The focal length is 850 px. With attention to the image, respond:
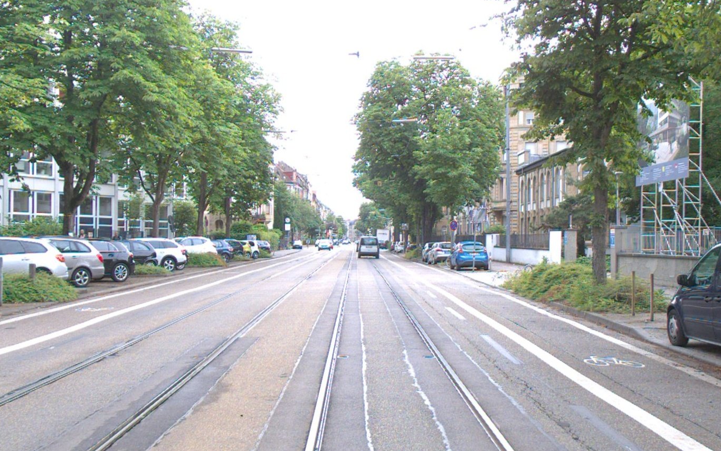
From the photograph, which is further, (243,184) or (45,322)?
(243,184)

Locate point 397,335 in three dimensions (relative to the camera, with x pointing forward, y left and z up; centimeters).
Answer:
(1383, -59, -171)

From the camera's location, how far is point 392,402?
8096mm

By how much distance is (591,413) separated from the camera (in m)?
7.65

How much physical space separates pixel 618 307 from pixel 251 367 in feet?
36.2

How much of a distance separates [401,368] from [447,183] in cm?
4321

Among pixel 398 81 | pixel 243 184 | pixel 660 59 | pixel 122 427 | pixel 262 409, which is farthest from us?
pixel 243 184

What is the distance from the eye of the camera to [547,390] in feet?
29.4

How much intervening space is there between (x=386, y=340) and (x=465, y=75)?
59.5 meters

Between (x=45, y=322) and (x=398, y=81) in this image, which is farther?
(x=398, y=81)

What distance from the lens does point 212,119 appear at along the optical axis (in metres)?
45.7

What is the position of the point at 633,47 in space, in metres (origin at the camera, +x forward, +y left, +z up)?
(20.28, -6.49, 4.04)

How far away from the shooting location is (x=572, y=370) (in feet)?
34.4

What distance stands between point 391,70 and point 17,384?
6174 cm

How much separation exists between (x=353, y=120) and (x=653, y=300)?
50404mm

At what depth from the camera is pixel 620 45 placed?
2047 centimetres

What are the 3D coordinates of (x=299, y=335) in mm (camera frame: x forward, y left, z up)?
(13885, 1004, -1700)

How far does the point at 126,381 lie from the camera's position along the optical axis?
9266 mm

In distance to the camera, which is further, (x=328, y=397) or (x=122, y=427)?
(x=328, y=397)

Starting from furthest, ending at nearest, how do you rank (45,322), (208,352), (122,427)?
(45,322) > (208,352) > (122,427)

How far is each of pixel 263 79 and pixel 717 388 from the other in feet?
176

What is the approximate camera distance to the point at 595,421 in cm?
737

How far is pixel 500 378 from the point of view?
9694 mm
